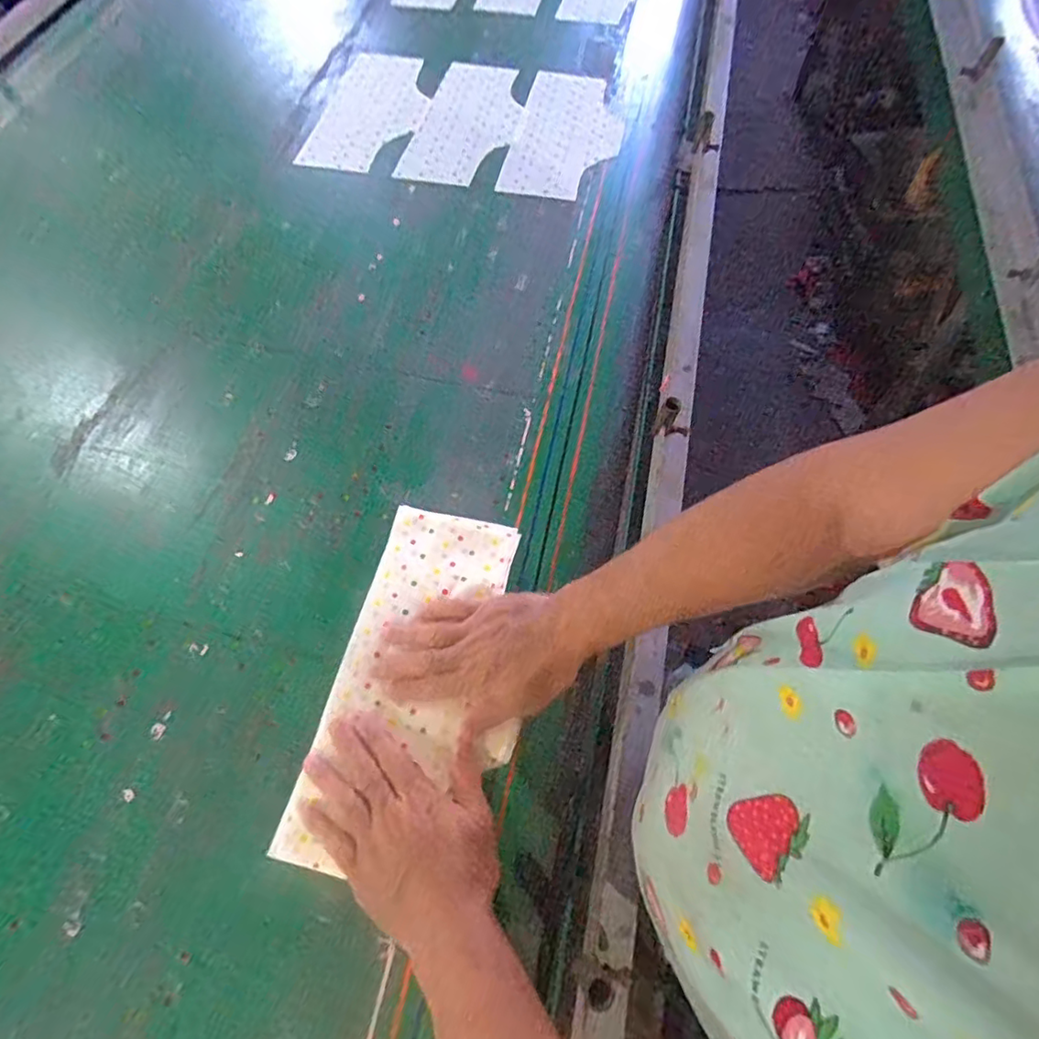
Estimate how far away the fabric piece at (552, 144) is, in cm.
91.7
